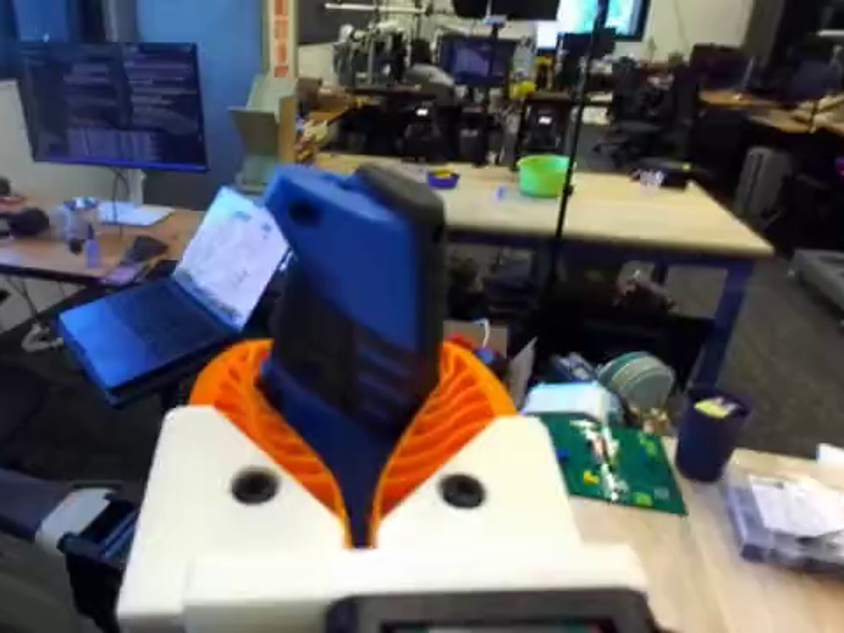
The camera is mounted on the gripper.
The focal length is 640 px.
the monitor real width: 0.4 meters.
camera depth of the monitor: 2.0 meters.
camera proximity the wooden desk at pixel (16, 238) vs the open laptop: The open laptop.
